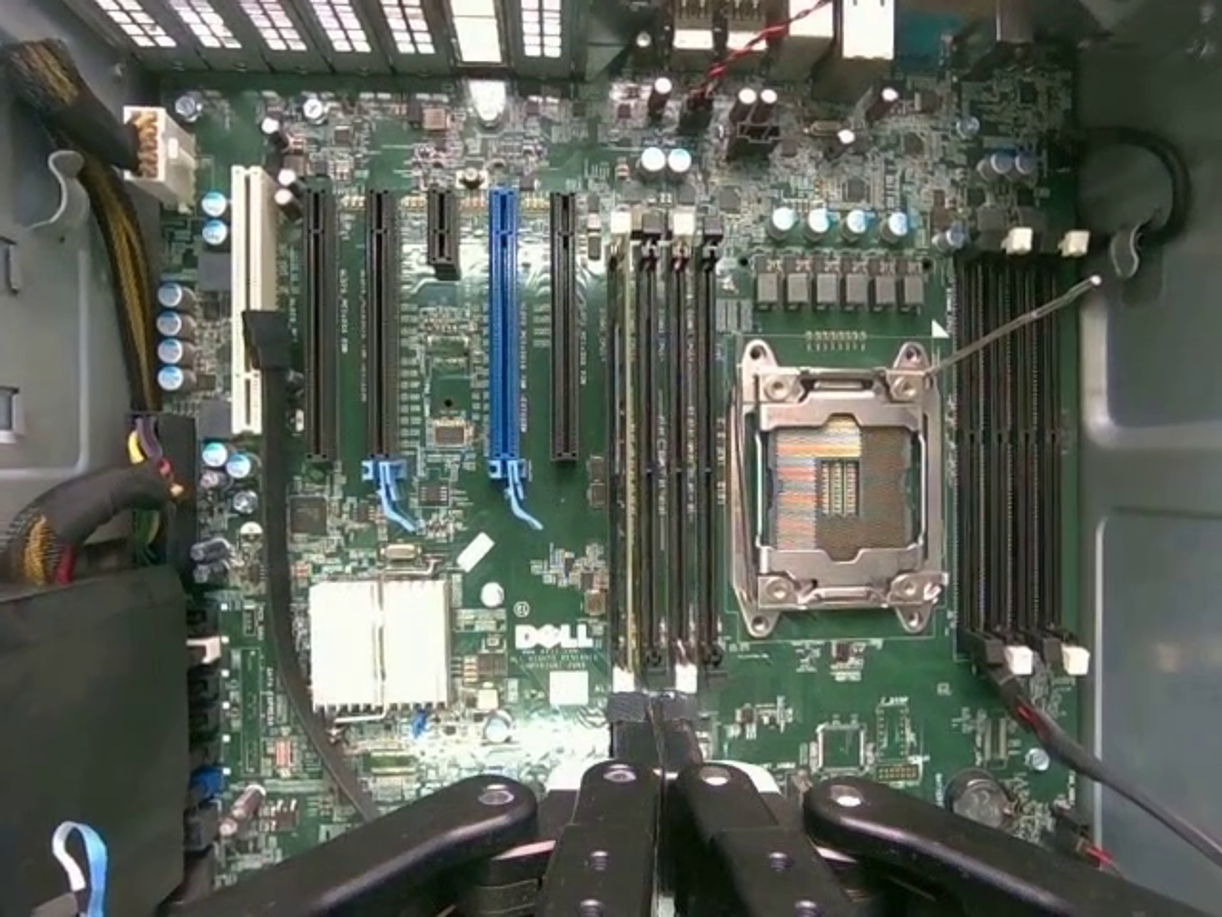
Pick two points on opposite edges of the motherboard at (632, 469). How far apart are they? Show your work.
Real size ≈ 30.2 cm
Edges: (200, 480), (1073, 459)
Apparent size = √((1073 - 200)² + (480 - 459)²) = 873 px
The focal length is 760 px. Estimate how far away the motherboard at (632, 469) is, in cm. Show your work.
Distance from the camera = focal length × real size / apparent size = 760 × 30.2 / 873 = 26.3 cm
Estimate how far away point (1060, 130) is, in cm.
26.7
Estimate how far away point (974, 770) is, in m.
0.268
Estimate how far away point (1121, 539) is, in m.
0.254
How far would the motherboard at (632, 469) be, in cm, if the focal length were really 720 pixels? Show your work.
Distance from the camera = focal length × real size / apparent size = 720 × 30.2 / 873 = 24.9 cm
